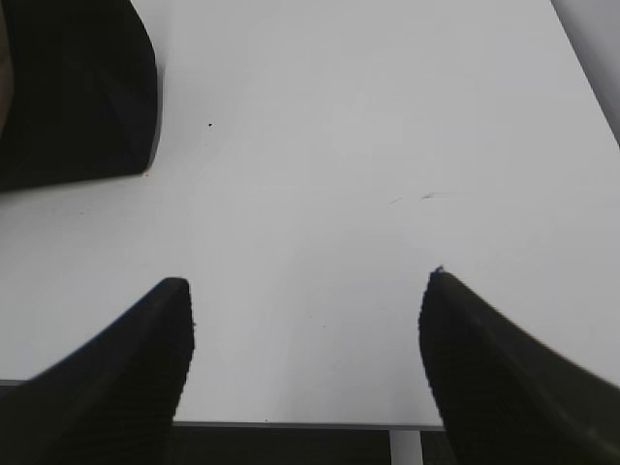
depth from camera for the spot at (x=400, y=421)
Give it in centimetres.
About 29.3cm from the camera.
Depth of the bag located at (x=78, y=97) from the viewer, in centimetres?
The depth is 36.2cm.
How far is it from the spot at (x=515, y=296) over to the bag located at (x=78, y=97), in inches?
Somewhere around 13.9in.
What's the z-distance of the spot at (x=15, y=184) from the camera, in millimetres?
The camera is 408mm from the spot at (x=15, y=184).
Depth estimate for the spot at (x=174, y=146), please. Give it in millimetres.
That's 432mm.
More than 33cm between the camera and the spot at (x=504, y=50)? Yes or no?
yes
